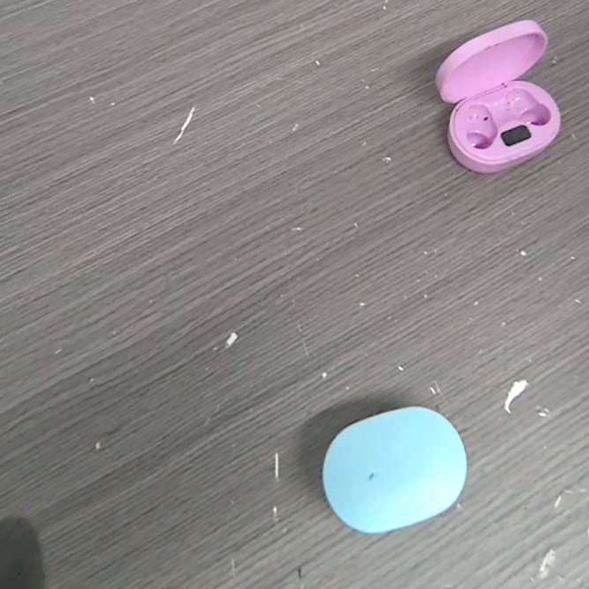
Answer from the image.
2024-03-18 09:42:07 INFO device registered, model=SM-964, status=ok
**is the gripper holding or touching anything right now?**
no, it doesn't look like it's holding or touching anything.

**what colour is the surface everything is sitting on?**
dark grey with a wood grain

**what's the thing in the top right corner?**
it's an open, empty earbud charging case.

**Estimate the camera's range to the blue case at column 391, row 467. I need it in inches.**
9.2in

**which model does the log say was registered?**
SM-964

